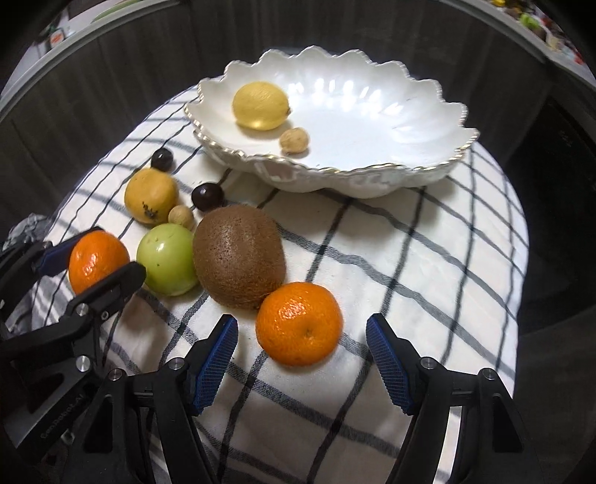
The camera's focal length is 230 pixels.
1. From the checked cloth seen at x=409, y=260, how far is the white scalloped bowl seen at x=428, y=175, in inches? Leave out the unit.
2.6
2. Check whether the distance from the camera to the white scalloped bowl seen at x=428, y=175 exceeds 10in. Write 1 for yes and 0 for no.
0
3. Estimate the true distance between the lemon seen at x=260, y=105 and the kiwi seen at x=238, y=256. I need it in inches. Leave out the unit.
6.4
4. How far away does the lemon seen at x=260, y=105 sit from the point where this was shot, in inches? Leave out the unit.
7.3
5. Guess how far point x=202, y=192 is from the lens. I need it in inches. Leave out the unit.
6.5
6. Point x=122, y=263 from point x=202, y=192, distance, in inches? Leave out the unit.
3.4
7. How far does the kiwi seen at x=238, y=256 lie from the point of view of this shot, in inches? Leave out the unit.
4.6
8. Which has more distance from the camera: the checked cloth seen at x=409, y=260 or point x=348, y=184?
checked cloth seen at x=409, y=260
